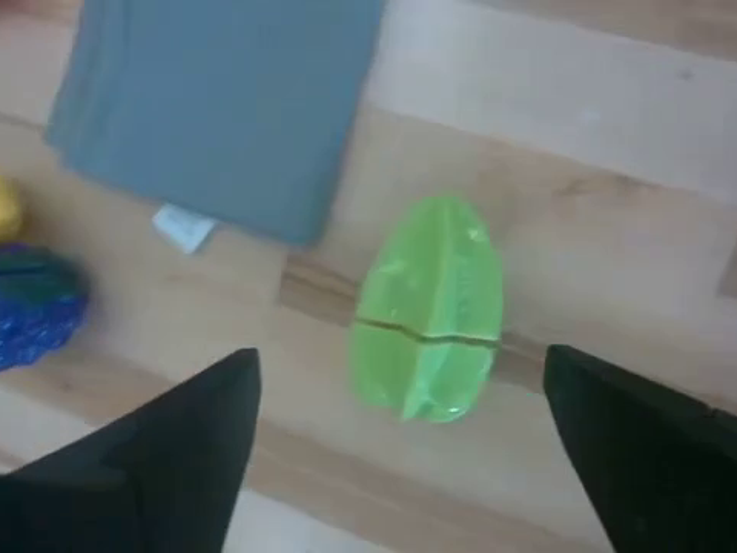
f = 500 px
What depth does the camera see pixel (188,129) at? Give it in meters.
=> 0.193 m.
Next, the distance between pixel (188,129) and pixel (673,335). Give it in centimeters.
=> 19.8 cm.
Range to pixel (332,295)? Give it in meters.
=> 0.206 m.
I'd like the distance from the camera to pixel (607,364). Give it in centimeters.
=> 9.5 cm.
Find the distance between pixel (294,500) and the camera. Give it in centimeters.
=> 22.6 cm.
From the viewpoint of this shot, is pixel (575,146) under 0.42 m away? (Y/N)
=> Y.
